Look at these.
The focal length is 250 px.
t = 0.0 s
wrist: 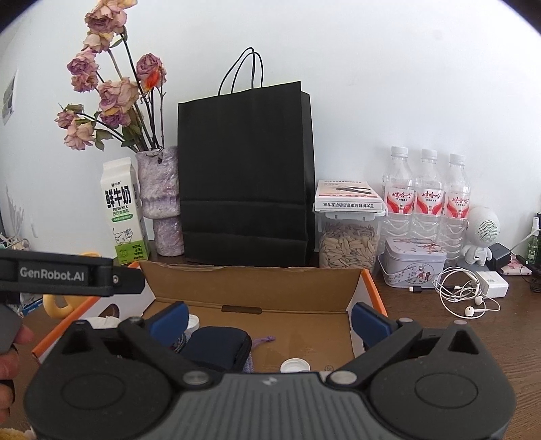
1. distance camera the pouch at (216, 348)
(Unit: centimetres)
about 23.0 cm
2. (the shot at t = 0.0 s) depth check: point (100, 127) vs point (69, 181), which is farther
point (69, 181)
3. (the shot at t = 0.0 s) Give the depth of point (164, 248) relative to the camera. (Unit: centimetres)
about 54.0 cm
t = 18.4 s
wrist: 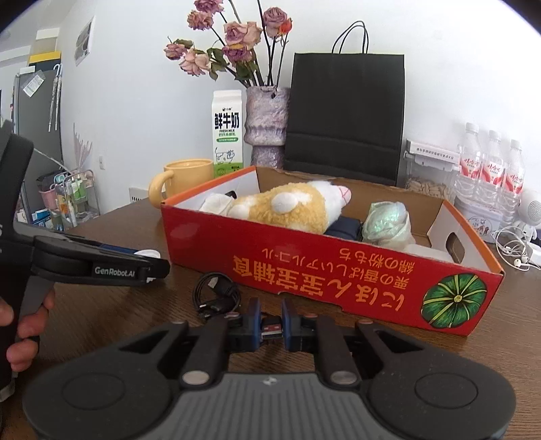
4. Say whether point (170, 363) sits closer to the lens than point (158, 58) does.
yes
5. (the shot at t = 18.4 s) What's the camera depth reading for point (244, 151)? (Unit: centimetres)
about 66.2 cm
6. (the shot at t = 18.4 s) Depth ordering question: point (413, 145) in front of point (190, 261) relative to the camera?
no
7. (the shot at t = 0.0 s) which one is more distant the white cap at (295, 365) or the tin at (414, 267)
the tin
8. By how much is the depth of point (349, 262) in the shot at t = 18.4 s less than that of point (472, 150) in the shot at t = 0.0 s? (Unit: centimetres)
18.0 cm
